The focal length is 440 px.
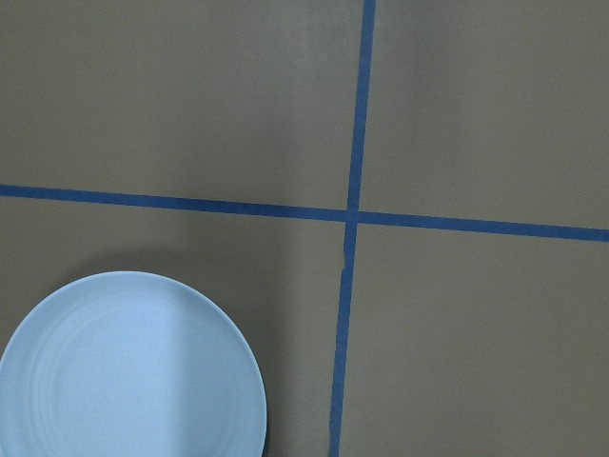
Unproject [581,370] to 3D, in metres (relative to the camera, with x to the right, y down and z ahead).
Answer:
(0.229, 0.119, 0.364)

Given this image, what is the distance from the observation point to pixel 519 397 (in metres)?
0.367

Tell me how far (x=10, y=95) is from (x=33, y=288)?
174 millimetres

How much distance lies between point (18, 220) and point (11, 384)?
141mm

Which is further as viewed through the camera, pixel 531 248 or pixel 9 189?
pixel 9 189

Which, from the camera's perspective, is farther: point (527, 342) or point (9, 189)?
point (9, 189)

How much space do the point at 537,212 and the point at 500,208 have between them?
31mm

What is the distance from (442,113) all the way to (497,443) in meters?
0.280

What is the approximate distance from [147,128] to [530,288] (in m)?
0.355

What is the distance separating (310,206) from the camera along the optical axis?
377 mm

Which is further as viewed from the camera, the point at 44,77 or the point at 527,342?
the point at 44,77

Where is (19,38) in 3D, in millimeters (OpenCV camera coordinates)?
(-257, -170, 393)

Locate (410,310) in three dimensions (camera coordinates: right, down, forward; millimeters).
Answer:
(89, 71, 372)

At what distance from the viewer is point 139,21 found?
38.7 centimetres

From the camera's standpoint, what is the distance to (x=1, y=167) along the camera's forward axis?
393mm

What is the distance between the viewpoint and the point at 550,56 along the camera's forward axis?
368 millimetres

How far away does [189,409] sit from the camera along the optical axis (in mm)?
377

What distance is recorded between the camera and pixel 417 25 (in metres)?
0.373

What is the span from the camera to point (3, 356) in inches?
14.30

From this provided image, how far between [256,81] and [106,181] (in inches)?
6.24

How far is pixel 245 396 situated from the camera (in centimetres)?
36.6
